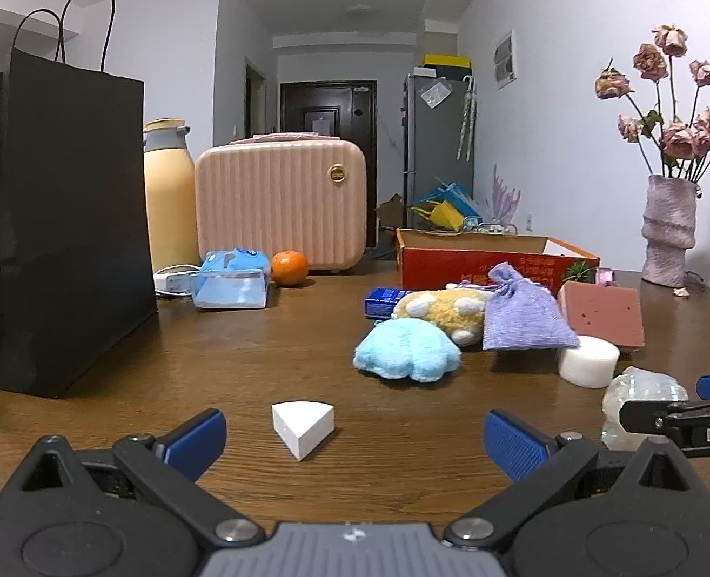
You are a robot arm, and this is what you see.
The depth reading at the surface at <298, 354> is 0.403m.
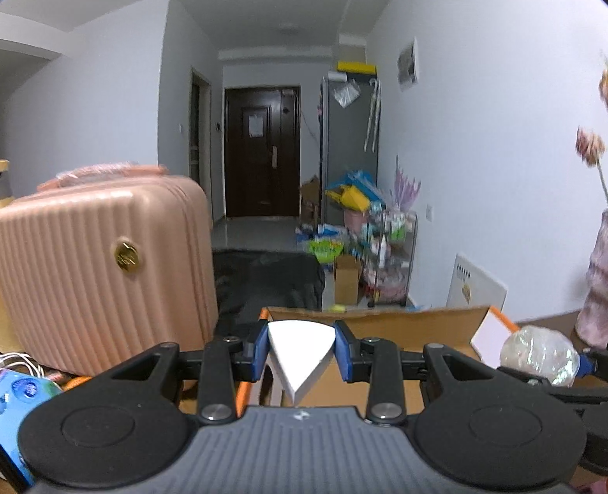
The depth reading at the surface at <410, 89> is 1.764m.
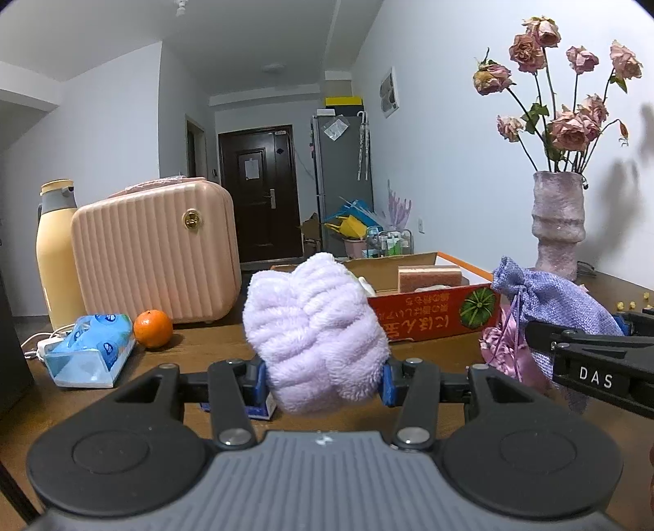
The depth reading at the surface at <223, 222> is 0.459m.
